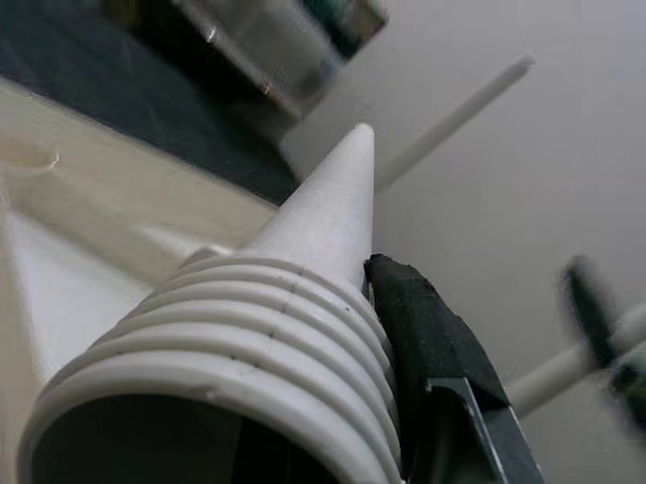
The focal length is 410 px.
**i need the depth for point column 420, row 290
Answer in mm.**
Somewhere near 74 millimetres.

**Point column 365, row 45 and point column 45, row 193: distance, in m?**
The distance is about 0.811 metres.

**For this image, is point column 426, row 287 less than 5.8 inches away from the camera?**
Yes.

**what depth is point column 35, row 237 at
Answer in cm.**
23.0 centimetres, roughly.

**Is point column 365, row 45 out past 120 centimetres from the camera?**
No.

